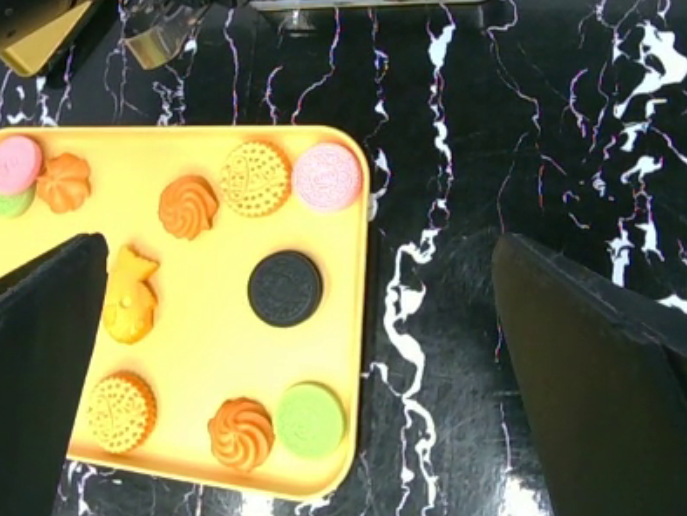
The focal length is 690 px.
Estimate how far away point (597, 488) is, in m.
0.10
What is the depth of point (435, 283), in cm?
40.2
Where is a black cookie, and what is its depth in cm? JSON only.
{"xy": [285, 288], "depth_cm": 41.4}
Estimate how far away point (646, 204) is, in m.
0.37
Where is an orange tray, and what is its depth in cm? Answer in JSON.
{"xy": [204, 332], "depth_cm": 43.8}
